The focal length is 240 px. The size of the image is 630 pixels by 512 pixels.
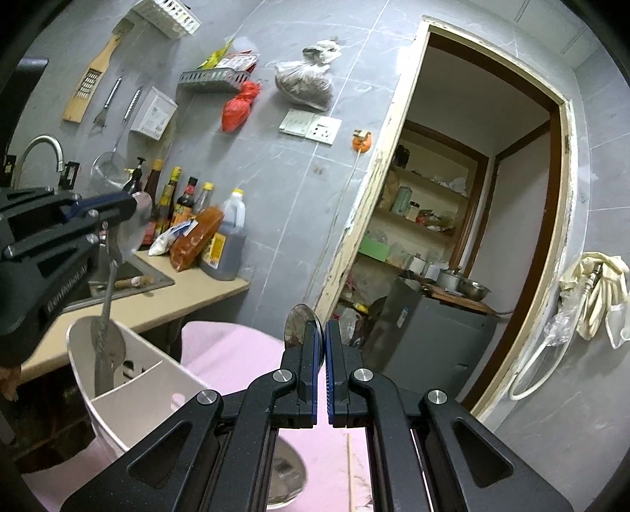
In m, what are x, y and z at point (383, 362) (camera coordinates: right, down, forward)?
(0.329, 0.475, 1.095)

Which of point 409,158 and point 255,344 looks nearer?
point 255,344

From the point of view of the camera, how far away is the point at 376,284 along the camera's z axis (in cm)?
186.9

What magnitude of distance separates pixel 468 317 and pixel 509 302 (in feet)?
0.866

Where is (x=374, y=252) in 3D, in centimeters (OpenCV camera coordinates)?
(43.4, -10.6, 178.5)

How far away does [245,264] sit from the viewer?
28.10 inches

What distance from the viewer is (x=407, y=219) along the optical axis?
6.003 feet

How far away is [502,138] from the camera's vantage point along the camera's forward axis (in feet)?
4.470

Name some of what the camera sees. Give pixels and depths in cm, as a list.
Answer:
- white caddy [154, 378]: 13.6 cm

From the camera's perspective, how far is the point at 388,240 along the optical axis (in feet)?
6.402

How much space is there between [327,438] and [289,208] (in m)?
0.575

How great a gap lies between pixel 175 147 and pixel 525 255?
1.661m

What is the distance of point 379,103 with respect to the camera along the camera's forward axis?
59.2 centimetres

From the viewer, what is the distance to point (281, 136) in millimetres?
654

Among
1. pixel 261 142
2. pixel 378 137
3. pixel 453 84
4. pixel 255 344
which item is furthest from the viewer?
pixel 453 84

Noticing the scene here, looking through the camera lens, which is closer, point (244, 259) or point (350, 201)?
point (350, 201)

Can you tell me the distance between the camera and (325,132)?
624 millimetres

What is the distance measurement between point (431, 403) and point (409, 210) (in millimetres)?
1987
